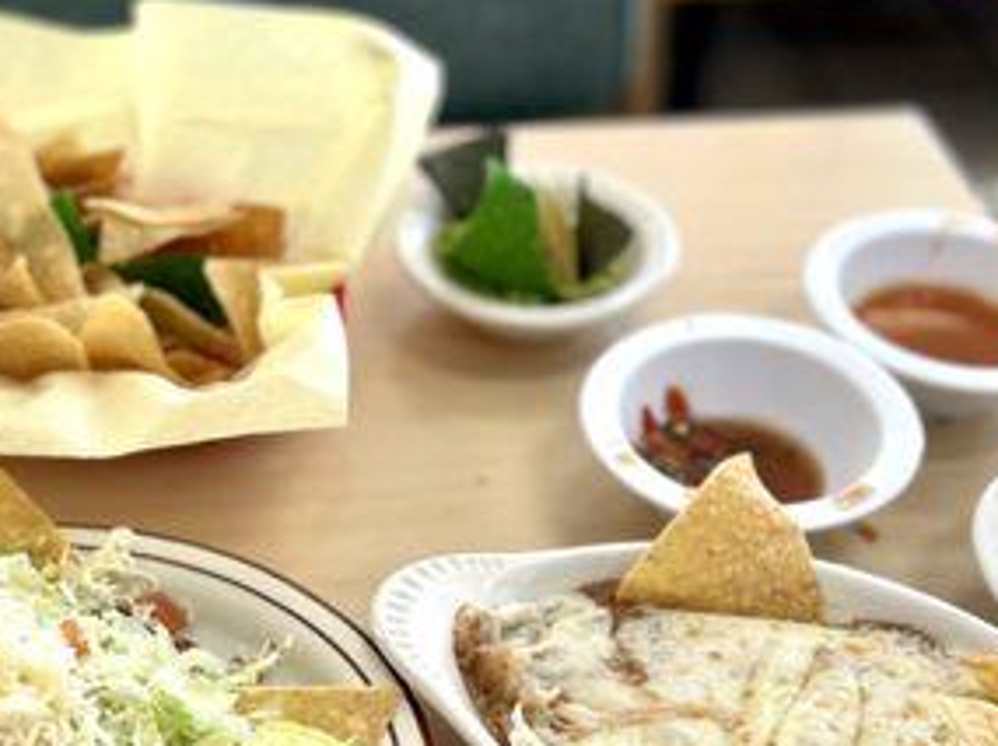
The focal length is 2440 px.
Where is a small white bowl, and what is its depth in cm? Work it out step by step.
Location: (758, 394)
Endpoints: (586, 376), (922, 439)
Apparent size = √((922 - 586)² + (439 - 376)²) = 342 px
True size ≈ 10.5 cm
Distance = focal length · true size / apparent size = 2440 · 10.5 / 342 = 74.9 cm
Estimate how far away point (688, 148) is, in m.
0.913
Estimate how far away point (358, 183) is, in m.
0.819
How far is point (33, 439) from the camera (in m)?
0.717
